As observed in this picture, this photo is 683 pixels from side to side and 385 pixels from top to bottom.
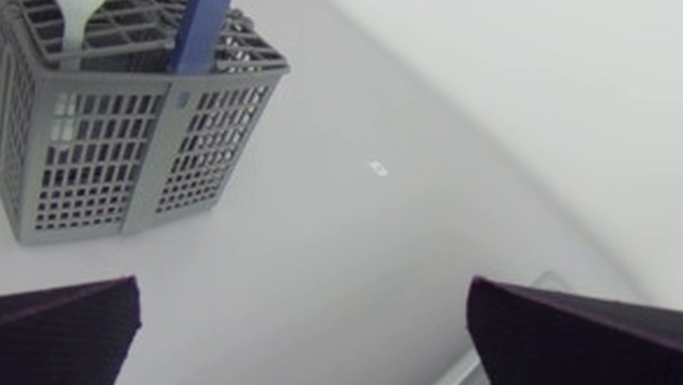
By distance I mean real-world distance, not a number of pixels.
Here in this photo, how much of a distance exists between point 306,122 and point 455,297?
0.725 ft

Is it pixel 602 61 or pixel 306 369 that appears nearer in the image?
pixel 306 369

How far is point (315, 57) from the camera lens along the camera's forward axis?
0.652 metres

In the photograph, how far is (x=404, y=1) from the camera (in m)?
0.771

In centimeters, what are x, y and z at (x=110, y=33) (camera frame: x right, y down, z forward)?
(-10.9, -7.5, 22.7)

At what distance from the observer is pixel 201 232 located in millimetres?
340

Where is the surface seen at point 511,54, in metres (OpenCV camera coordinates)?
(0.234, -0.184, 0.681)

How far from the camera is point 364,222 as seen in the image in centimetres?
43.4

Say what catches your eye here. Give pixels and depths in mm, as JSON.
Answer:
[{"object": "basket", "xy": [87, 138], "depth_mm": 232}]

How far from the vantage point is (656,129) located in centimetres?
57.4

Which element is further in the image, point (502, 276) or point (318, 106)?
point (318, 106)

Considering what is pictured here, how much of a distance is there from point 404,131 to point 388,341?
31.3cm

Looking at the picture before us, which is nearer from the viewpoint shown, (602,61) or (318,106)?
(318,106)

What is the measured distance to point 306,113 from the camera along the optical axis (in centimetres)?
52.7

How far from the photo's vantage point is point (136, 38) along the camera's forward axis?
0.240 m

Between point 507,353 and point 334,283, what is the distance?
0.272 m

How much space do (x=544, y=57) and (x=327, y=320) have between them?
19.54 inches

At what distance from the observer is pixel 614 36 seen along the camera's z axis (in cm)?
58.7
